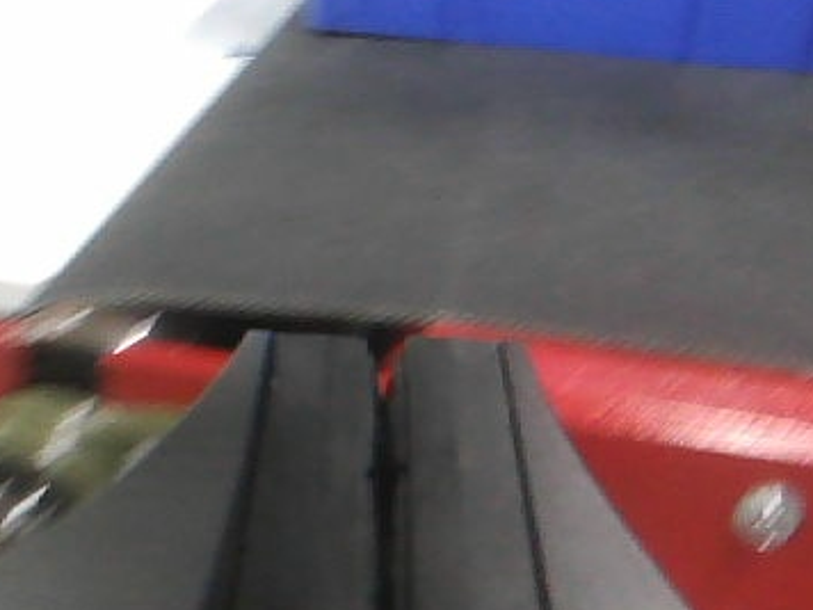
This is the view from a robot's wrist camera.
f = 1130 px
Input: If a hand at the photo's centre retreats from the silver bolt at column 768, row 517, does it go right or left?
Output: Left.
Input: Would the silver bolt at column 768, row 517 be right of centre in a horizontally flipped copy of this image?
Output: No.
